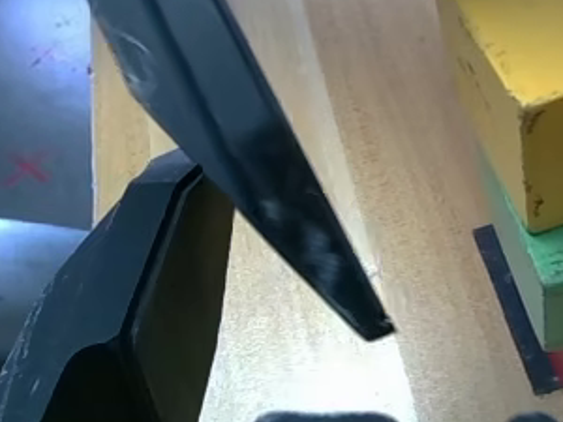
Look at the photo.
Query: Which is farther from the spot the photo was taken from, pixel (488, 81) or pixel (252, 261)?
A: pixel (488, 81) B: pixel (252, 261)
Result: B
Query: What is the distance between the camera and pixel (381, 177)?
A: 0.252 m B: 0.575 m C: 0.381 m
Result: A
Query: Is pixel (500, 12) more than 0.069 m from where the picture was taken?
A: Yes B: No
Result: A
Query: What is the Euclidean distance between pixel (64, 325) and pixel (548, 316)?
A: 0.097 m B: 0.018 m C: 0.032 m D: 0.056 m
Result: A
